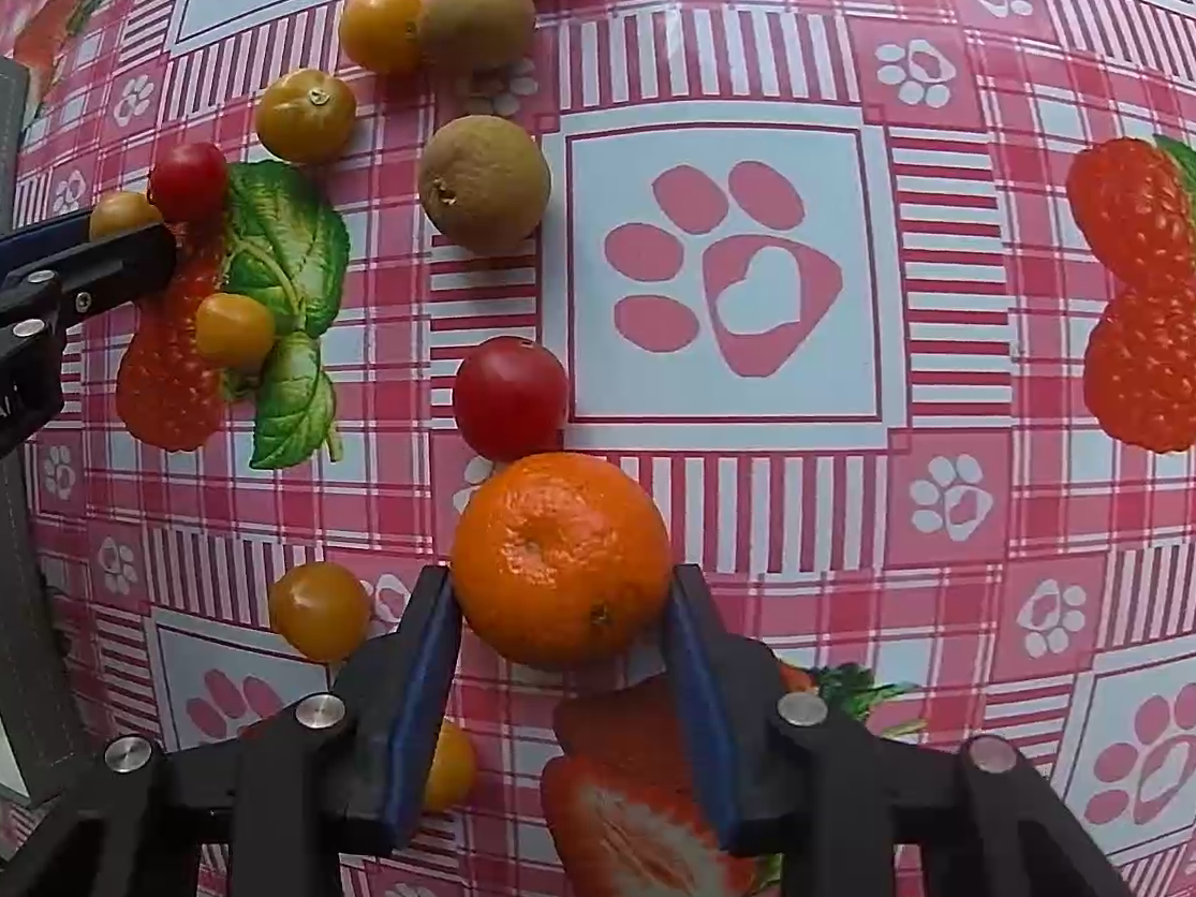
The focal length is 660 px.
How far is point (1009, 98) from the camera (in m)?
0.113
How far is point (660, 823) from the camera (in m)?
0.132
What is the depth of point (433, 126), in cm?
14.3
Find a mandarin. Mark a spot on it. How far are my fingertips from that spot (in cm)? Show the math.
Where the fingertips would meet: at (563, 602), depth ≈ 12.9 cm
Mandarin: at (559, 557), depth ≈ 10.1 cm
Ahead = object depth − fingertip depth = 10.1 − 12.9 = -2.8 cm
Right of the fingertips ≈ -0.1 cm
Down from the fingertips ≈ -1.5 cm
Straight-line distance = √(ahead² + right² + down²) = √((-2.8)² + (-0.1)² + (-1.5)²) = 3.2 cm
